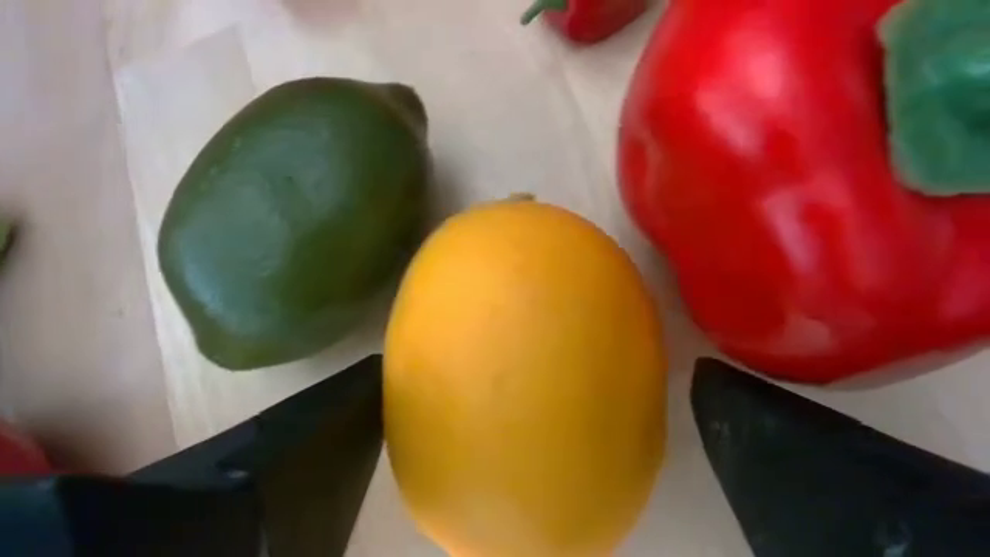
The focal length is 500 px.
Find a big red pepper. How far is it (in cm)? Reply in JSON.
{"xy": [774, 172], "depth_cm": 6.7}
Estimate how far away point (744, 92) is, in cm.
6.8
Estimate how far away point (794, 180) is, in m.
0.065
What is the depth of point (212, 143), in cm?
11.7
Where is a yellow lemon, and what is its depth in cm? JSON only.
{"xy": [526, 372], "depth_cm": 8.0}
